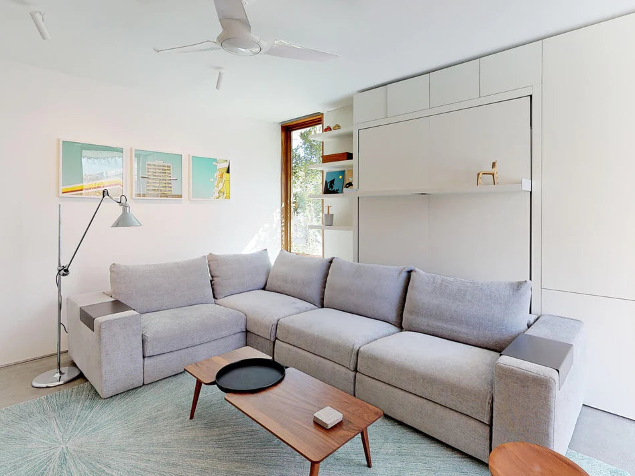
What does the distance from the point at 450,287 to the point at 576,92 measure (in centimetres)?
156

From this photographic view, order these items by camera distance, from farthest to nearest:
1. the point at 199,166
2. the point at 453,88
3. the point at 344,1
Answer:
the point at 199,166
the point at 453,88
the point at 344,1

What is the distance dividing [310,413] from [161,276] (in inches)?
85.7

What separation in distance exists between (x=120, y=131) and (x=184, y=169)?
0.71m

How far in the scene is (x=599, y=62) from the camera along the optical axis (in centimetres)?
225

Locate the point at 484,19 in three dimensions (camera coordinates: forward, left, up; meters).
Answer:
(2.25, -1.07, 1.39)

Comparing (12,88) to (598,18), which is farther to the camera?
(12,88)

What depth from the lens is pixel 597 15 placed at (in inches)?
85.5

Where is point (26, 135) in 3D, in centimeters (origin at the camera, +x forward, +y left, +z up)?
(319, 246, 87)

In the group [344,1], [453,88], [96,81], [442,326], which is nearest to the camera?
[344,1]

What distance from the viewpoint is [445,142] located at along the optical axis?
9.85 ft

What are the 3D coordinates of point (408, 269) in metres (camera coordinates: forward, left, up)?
(2.97, -0.76, -0.26)

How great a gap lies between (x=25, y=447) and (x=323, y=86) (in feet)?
11.3

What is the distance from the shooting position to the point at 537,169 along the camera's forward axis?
8.31ft

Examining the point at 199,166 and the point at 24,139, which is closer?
the point at 24,139

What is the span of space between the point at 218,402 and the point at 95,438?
0.70 meters

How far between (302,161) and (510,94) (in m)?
2.85

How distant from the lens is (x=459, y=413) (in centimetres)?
190

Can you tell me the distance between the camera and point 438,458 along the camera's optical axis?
189cm

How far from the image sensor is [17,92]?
3.13 metres

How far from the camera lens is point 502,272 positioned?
8.89ft

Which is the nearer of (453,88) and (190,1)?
(190,1)

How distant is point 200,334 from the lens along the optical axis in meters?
2.99
